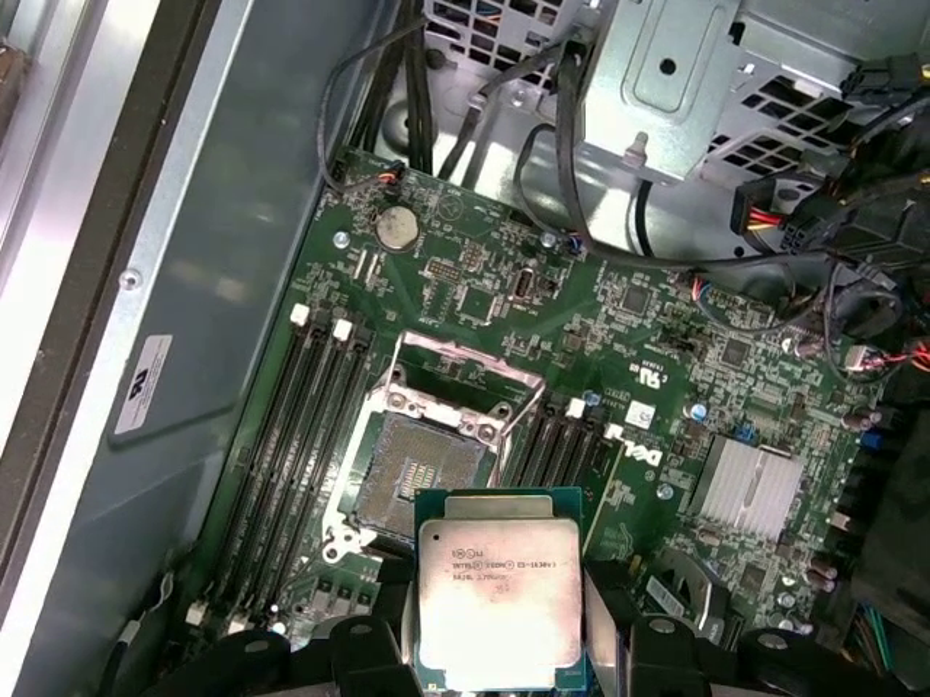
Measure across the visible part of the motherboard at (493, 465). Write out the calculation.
Real span ~ 30.4 cm
Endpoints: (253, 385), (817, 573)
Span in pixels = sqrt((817 - 253)**2 + (573 - 385)**2) = 595 px
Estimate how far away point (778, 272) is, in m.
0.304
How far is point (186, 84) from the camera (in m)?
0.128
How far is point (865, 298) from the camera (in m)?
0.292
